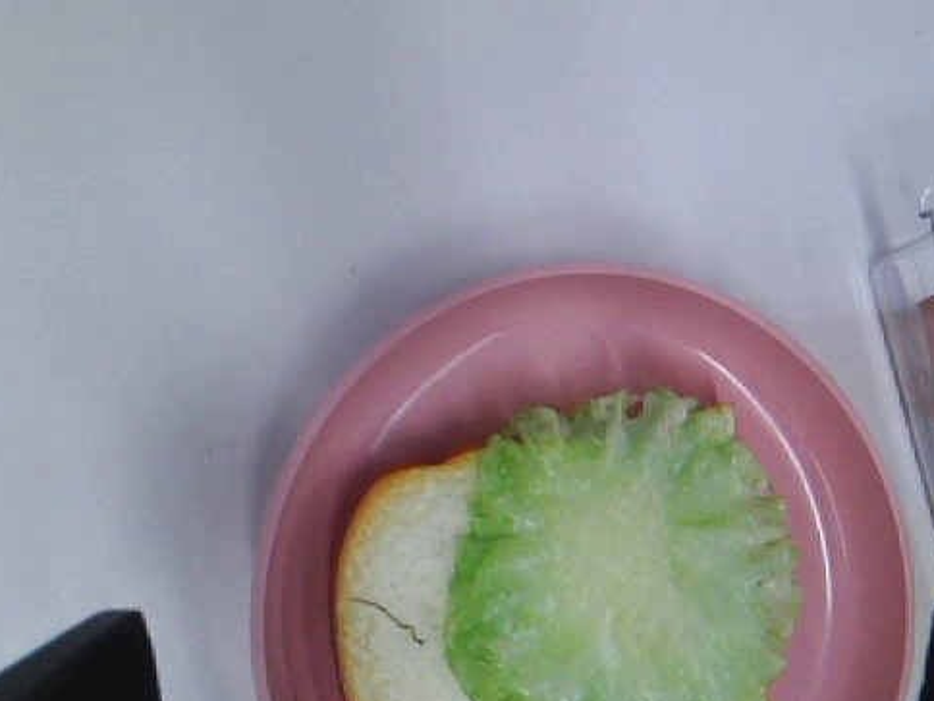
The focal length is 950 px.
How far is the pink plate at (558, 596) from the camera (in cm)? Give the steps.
Physical size ≈ 20.5 cm
Edges: (257, 596), (909, 596)
Size in the image = 909 - 257 = 652 px
Distance = focal length * physical size / size in the image = 950 * 20.5 / 652 = 29.9 cm
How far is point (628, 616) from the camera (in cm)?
28.6
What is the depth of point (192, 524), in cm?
28.0
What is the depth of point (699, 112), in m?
0.329
